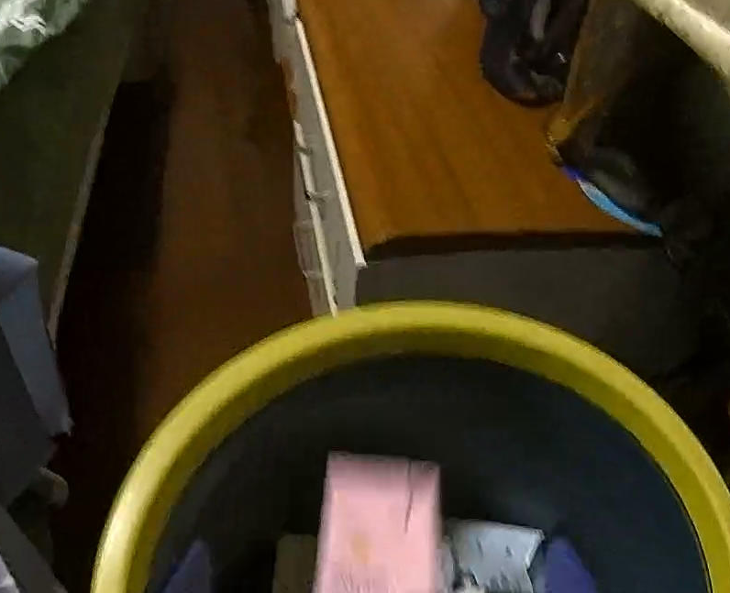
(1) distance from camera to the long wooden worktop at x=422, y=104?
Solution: ~57.1 centimeters
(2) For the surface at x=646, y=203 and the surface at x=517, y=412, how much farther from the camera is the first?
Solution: ~22.7 centimeters
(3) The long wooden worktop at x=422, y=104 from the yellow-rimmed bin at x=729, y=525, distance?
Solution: ~49.9 centimeters
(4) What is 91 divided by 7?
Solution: 13
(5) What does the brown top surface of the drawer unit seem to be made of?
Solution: It seems to be made of wood or a wood-look laminate.
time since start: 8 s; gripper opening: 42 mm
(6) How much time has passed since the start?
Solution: 8 s
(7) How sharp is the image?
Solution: Rather soft and blurry
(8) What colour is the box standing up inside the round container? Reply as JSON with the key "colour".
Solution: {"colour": "pink"}
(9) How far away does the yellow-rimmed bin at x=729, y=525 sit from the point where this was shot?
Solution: ~17.2 centimeters
